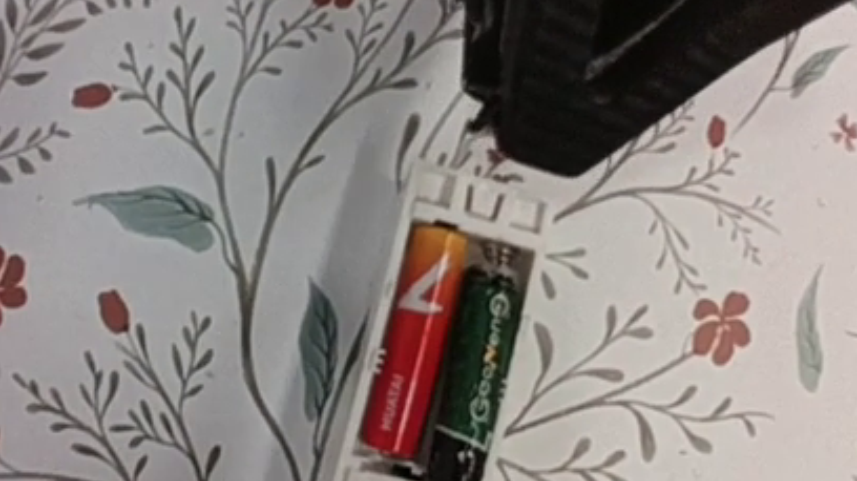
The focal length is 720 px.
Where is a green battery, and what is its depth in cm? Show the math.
Pixel: (488, 309)
Edges: (447, 360), (504, 373)
Span in the image = √((504 - 447)² + (373 - 360)²) = 58 px
Physical span ≈ 1.1 cm
Distance from the camera = focal length · physical span / span in the image = 720 · 1.1 / 58 = 13.7 cm
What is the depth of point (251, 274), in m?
0.150
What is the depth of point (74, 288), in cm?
14.6
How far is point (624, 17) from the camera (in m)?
0.101
